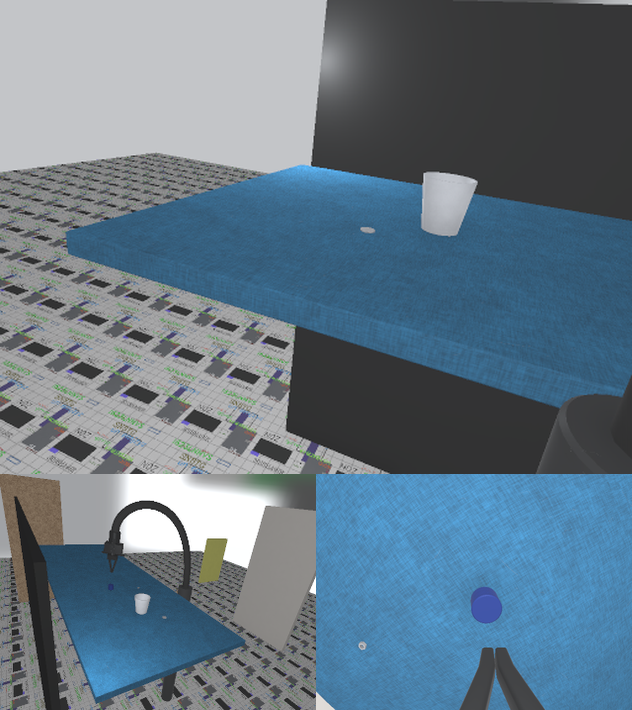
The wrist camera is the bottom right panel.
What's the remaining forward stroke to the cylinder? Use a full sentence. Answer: Ignoring sideways offset, the cylinder is ahead of the fingertips along the gripper's axis by 76 mm.
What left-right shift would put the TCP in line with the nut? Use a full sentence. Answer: The off-center distance of the nut from the gripper centerline is 161 mm to the left.
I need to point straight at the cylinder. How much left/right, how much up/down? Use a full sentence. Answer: Aligning the claw with the cylinder in the gripper's own frame takes 3 mm to the left and 4 mm up.
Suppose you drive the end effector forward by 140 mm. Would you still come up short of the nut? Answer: no
